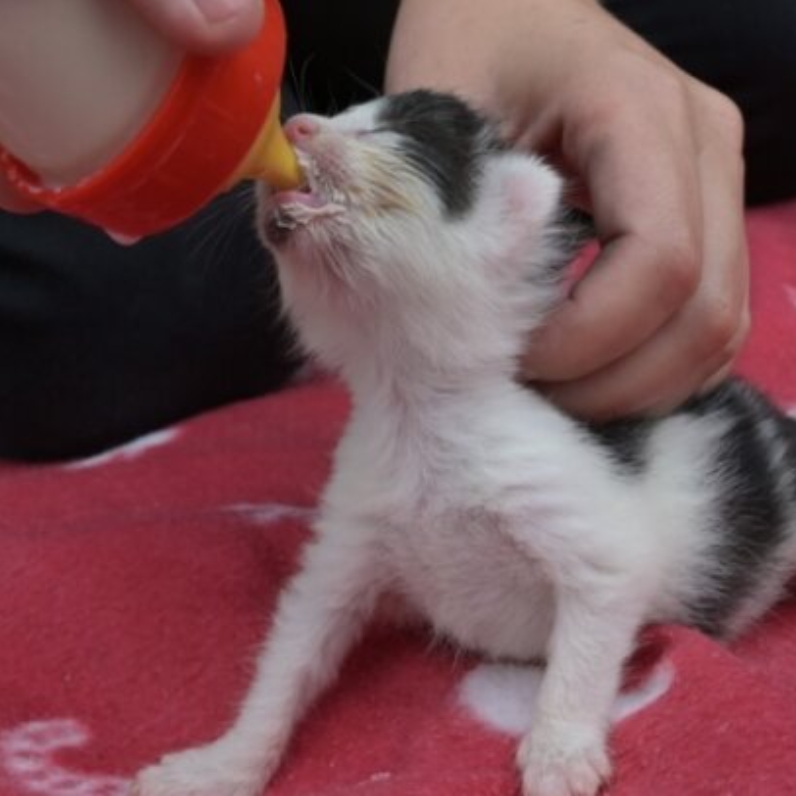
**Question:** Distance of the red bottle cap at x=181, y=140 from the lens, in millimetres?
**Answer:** 436 millimetres from the camera.

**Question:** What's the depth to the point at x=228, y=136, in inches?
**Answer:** Its depth is about 17.4 inches.

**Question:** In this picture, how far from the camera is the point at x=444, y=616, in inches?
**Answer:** The camera is 20.2 inches from the point at x=444, y=616.

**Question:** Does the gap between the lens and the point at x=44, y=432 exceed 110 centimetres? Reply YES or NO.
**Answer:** NO

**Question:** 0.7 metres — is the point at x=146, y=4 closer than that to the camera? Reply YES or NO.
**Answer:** YES

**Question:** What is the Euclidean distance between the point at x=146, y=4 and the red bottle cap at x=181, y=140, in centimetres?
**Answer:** Approximately 2.5 centimetres.

